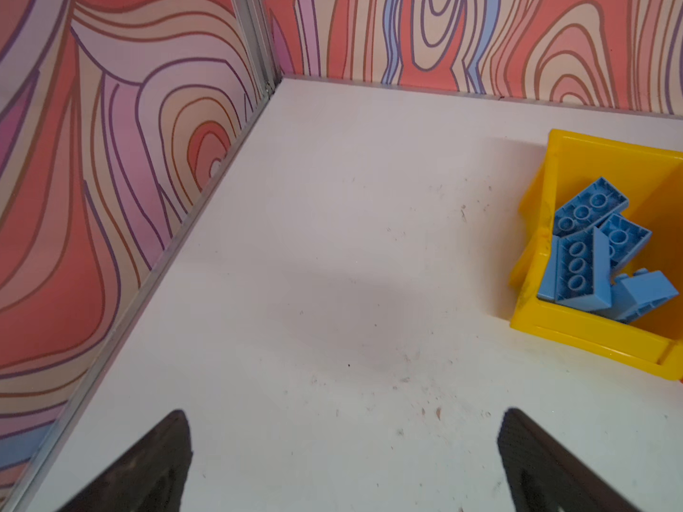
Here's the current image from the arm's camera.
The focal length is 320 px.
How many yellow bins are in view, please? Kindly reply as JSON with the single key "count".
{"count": 1}
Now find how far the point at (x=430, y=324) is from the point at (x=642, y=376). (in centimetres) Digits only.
17.4
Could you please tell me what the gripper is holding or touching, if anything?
The gripper isn't holding anything.
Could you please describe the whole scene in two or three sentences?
A white, slightly speckled work surface is bordered at the back and left by panels with a swirling pattern in pink, red, cream, purple and blue. On the right, partly cut off by the edge of the photo, is a yellow bin holding several blue toy bricks. Two dark gripper fingers reach in from the bottom of the view.
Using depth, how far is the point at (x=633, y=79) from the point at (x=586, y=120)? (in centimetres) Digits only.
8.6
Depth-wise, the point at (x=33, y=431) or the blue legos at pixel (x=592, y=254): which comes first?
blue legos at pixel (x=592, y=254)
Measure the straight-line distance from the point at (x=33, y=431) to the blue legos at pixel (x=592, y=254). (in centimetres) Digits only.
53.7
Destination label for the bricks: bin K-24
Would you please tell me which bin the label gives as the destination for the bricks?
Bin K-24
